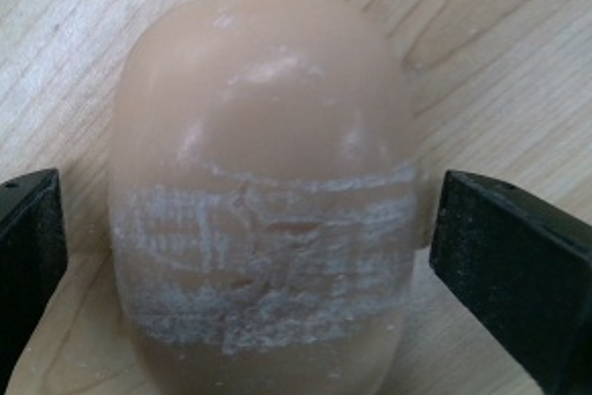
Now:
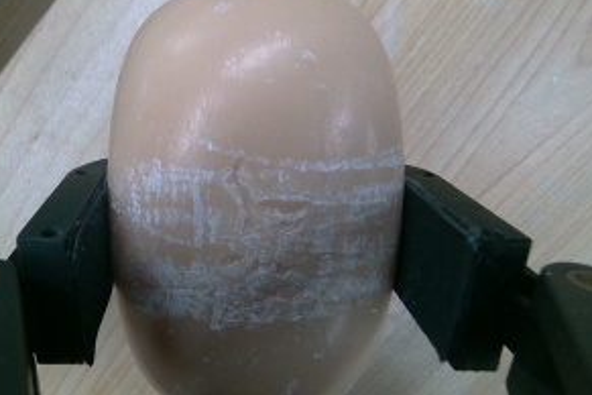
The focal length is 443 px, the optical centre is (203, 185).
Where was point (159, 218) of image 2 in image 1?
moved
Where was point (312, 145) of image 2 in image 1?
moved
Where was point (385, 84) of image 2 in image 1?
moved
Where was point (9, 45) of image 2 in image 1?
out of view
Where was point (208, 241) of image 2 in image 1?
moved
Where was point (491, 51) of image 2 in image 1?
out of view
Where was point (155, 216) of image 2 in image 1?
moved
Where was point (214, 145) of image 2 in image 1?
moved
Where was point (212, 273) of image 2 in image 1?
moved
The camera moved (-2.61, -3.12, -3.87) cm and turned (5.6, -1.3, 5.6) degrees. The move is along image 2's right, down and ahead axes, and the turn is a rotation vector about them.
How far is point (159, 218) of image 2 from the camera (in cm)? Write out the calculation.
Match in image 1: it moved, so can't triangulate
Depth by eye ≈ 6.8 cm
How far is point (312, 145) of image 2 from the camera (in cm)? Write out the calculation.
Match in image 1: it moved, so can't triangulate
Depth by eye ≈ 6.3 cm
